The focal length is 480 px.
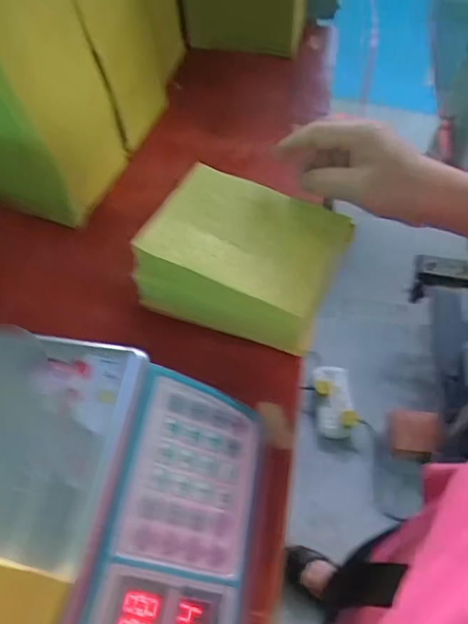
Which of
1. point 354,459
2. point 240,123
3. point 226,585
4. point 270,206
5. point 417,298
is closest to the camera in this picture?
point 226,585

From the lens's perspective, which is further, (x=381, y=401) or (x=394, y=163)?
(x=381, y=401)

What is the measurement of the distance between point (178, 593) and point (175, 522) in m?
0.04

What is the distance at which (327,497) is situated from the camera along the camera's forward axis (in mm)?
1248

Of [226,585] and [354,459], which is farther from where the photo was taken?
[354,459]

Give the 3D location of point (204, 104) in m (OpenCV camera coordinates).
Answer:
(-0.038, -0.265, 0.621)

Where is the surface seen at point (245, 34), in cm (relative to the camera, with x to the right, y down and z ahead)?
(1.8, -41.9, 73.2)

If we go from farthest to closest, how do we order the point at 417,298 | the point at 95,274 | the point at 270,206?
the point at 417,298 > the point at 95,274 > the point at 270,206

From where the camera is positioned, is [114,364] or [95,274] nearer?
[114,364]

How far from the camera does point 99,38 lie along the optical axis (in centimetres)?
55.9

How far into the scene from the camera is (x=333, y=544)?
1.20 metres

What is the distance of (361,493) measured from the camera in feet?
4.11

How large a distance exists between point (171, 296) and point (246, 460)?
15.8 cm

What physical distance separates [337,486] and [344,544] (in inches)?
5.41

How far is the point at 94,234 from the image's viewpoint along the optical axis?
51.0cm

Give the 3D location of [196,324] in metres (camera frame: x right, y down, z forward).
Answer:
(-0.035, 0.012, 0.457)

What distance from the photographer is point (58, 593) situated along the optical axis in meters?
0.24

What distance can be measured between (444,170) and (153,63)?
391 mm

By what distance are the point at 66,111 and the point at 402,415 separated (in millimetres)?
983

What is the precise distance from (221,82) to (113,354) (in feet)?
1.39

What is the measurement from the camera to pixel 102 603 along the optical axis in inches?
10.73

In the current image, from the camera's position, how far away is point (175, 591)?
0.30m

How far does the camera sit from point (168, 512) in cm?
31.2
